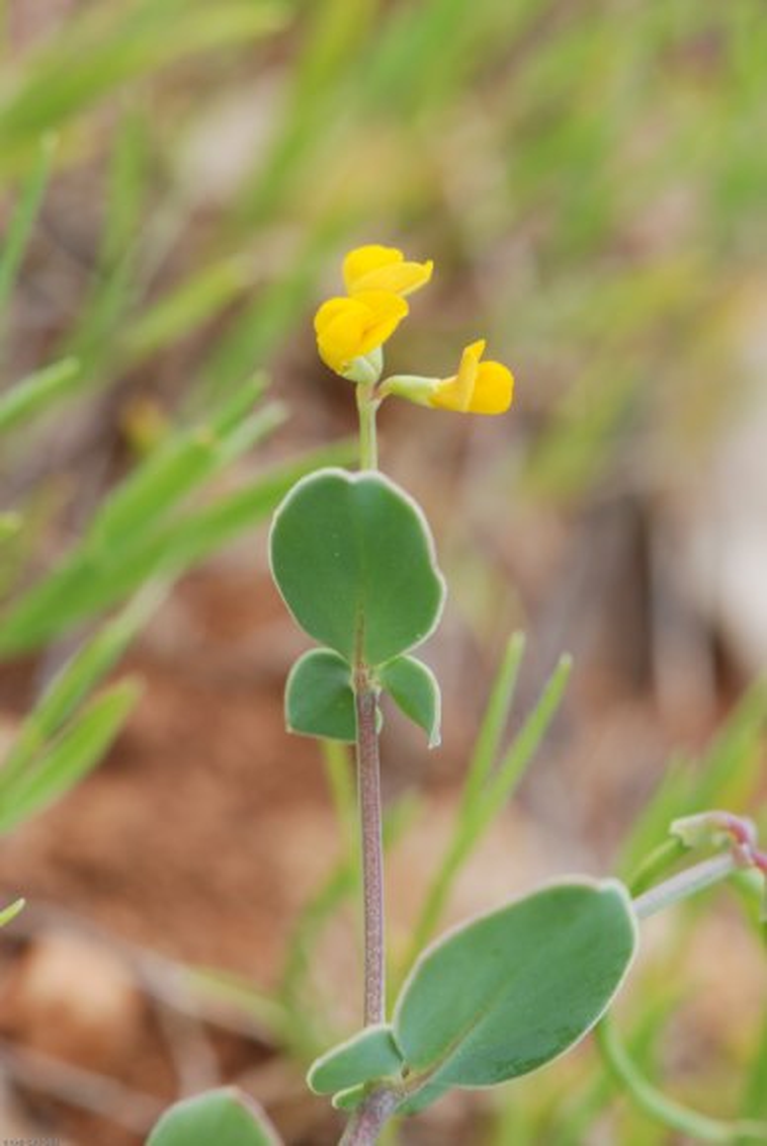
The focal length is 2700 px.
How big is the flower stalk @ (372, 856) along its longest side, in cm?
3.1 cm
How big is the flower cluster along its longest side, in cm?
1.8 cm
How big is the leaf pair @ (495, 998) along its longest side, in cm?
3.1 cm
